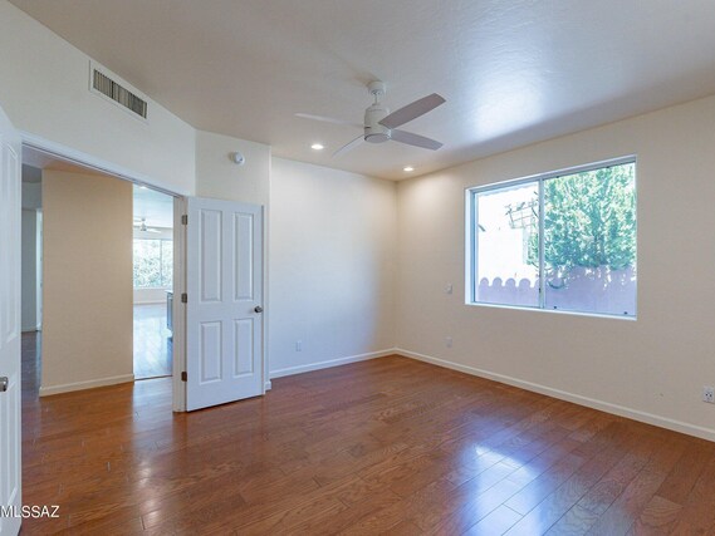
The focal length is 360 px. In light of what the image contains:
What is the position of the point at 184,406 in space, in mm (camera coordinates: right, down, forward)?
(-1696, 1349, 3482)

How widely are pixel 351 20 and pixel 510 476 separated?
3.02 meters

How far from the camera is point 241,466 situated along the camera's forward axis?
8.27ft

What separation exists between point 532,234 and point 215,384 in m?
3.90

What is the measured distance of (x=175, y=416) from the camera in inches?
133

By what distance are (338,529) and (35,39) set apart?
3157mm

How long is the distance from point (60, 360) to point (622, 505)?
17.0ft

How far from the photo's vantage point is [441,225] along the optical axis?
508 centimetres

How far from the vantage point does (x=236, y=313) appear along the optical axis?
3.81m

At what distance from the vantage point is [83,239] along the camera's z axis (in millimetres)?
4131

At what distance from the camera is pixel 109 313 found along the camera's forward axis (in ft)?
14.0

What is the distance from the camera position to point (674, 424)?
3108 mm

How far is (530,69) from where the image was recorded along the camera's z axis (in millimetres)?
2514

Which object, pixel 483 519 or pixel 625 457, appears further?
pixel 625 457

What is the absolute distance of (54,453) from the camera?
2.64m

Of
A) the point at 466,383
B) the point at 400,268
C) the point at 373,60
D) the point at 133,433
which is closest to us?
the point at 373,60

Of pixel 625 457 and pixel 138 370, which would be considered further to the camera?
pixel 138 370

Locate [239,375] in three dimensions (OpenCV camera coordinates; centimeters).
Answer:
(-126, 115, 382)

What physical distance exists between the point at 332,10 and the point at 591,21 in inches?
57.1

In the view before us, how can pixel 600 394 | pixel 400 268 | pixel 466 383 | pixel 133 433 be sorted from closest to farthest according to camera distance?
pixel 133 433
pixel 600 394
pixel 466 383
pixel 400 268

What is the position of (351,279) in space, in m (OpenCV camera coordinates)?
(-0.10, 0.17, 5.27)

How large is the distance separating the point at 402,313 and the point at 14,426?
15.1 feet

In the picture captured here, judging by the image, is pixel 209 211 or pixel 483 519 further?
pixel 209 211
